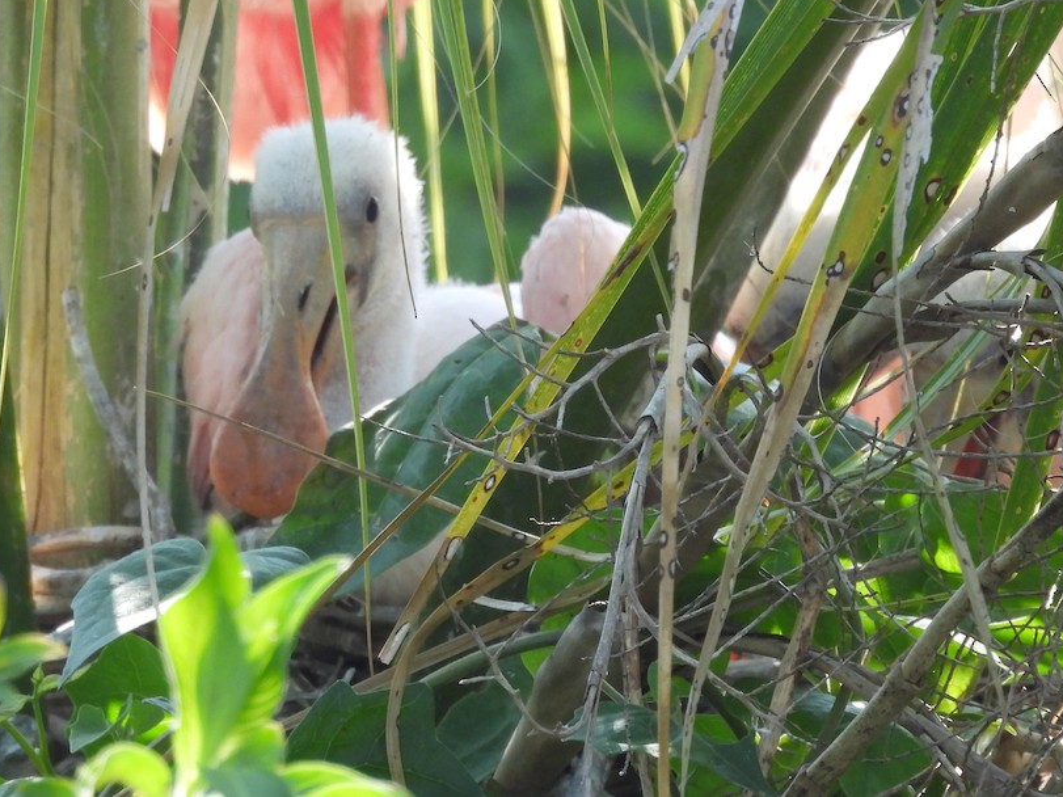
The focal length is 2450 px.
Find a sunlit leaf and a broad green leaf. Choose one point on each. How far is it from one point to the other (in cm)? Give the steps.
Sunlit leaf: at (134, 590), depth ~ 96.4 cm
Broad green leaf: at (408, 456), depth ~ 110.7 cm
Offset in the image plane ~ 11.3 cm
Depth offset = 110.7 - 96.4 = 14.3 cm
Straight-line distance = sqrt(offset in the image plane**2 + depth offset**2) = sqrt(11.3**2 + 14.3**2) = 18.2 cm
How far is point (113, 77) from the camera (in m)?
1.320
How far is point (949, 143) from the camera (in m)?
0.940
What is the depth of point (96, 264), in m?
1.337
